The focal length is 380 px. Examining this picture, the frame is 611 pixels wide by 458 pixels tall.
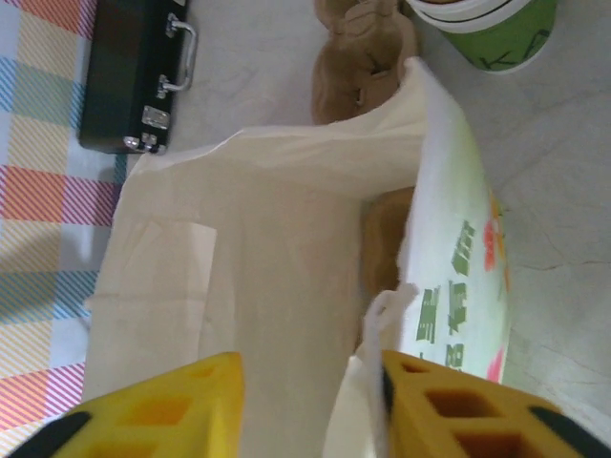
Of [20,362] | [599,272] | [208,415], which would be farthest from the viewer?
[20,362]

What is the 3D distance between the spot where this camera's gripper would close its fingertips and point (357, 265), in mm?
255

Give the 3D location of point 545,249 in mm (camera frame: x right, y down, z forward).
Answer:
(186, 15, 283)

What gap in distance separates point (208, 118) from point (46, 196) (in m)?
0.345

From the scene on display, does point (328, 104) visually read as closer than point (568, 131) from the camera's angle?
No

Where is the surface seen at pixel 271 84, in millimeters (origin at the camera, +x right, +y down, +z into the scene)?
(-37, -185, 474)

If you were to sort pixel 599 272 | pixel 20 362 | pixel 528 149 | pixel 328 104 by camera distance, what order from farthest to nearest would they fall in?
1. pixel 20 362
2. pixel 328 104
3. pixel 528 149
4. pixel 599 272

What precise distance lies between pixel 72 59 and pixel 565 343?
2.750 ft

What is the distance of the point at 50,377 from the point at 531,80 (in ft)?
2.703

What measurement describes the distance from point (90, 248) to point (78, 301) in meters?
0.100

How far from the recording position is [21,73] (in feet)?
2.042

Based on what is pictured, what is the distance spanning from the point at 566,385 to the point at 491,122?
8.26 inches

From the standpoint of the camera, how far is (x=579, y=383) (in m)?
0.265

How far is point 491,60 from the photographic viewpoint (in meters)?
0.280

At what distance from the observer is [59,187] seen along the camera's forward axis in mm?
669

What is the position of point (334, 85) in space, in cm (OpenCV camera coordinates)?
(3.3, -14.1, 36.3)

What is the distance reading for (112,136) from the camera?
59.0 centimetres

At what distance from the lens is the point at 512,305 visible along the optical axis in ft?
0.965

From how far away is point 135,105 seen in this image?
0.558 m

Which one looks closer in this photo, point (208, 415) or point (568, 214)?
point (208, 415)

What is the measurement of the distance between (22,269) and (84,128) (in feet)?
0.866

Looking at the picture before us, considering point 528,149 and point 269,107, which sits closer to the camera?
point 528,149

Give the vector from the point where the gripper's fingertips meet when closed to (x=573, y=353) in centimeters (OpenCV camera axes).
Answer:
(19.5, 5.4, 17.6)

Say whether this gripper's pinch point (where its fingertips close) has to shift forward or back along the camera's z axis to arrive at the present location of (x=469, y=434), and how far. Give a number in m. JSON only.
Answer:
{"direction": "back", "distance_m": 0.035}

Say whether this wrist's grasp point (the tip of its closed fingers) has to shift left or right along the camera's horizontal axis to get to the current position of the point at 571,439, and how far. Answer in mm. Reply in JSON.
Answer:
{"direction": "right", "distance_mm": 38}

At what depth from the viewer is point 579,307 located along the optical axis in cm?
26.8

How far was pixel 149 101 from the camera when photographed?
56.7cm
